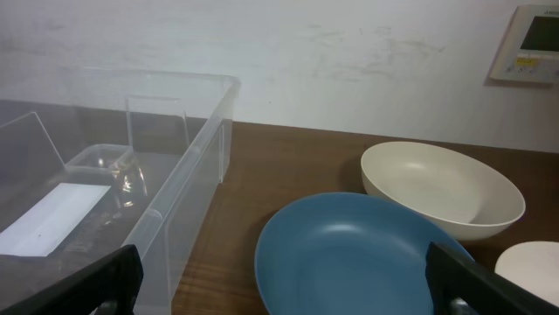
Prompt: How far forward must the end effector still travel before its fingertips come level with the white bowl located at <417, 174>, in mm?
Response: ~346 millimeters

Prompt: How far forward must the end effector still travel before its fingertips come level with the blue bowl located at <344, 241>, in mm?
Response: ~189 millimeters

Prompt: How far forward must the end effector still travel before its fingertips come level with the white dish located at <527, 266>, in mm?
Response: ~142 millimeters

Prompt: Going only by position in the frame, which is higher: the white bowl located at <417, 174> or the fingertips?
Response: The white bowl located at <417, 174>

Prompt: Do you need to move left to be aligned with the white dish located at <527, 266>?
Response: No

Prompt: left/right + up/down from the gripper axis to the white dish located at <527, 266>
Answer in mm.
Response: Right 252 millimeters and down 148 millimeters

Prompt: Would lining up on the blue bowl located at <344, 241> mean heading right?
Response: Yes

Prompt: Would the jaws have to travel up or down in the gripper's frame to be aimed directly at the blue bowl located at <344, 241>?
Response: Down

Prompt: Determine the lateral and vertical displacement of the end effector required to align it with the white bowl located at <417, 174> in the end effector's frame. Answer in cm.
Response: Right 23.3 centimeters and down 15.1 centimeters

